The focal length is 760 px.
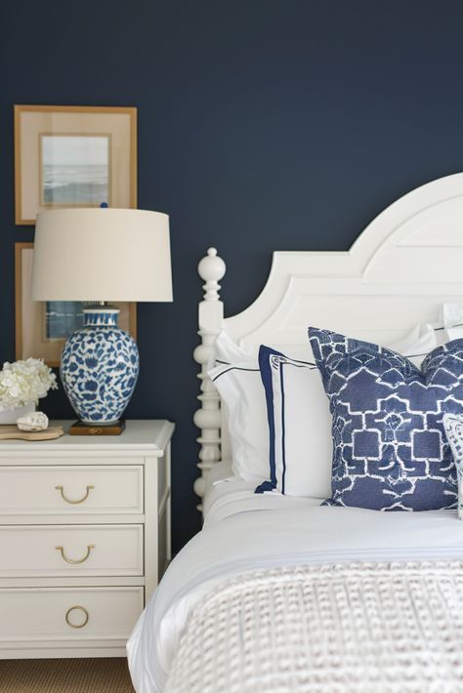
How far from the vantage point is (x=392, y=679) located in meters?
1.05

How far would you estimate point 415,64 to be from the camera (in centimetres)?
276

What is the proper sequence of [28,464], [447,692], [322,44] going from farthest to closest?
1. [322,44]
2. [28,464]
3. [447,692]

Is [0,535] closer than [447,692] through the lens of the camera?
No

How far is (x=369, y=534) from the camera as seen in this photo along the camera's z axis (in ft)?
5.21

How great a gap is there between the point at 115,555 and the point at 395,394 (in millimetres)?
985

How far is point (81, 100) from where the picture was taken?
9.05 feet

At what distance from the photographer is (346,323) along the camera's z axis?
268 centimetres

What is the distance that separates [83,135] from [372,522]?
1784mm

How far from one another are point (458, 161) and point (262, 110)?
0.74 metres

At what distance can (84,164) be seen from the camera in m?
2.76

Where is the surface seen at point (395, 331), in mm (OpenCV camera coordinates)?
(578, -53, 2672)

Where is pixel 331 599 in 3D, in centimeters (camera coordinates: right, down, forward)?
(17, 43, 127)

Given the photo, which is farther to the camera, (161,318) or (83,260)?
(161,318)

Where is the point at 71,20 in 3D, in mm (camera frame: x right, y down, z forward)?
(-581, -1184, 2752)

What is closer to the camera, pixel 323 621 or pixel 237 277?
pixel 323 621

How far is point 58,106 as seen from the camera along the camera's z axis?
2.74 m

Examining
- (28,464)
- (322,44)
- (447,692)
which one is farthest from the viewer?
(322,44)

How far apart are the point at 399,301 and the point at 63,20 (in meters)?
1.58

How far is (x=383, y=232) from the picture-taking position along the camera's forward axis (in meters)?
2.68

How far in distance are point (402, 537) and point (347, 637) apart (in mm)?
456

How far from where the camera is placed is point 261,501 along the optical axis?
2055 millimetres

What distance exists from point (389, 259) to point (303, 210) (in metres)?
0.36
